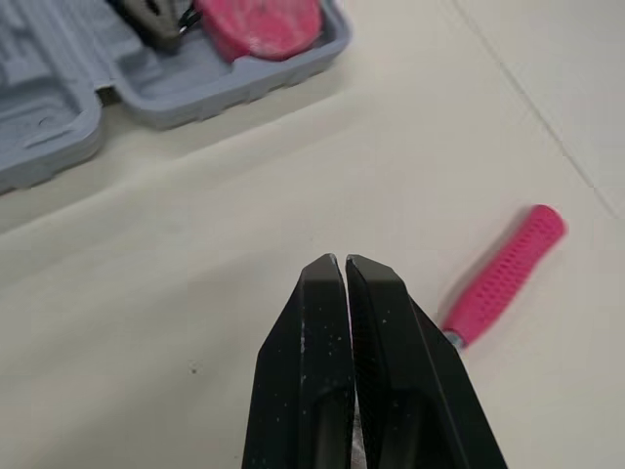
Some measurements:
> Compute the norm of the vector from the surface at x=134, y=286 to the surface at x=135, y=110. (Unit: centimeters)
approx 7.1 centimeters
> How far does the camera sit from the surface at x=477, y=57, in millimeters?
About 248 millimeters.
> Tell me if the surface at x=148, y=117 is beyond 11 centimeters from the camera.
Yep.
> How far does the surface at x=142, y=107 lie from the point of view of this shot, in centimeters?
Roughly 15.3 centimeters from the viewpoint.
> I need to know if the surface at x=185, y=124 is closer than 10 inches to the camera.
Yep.
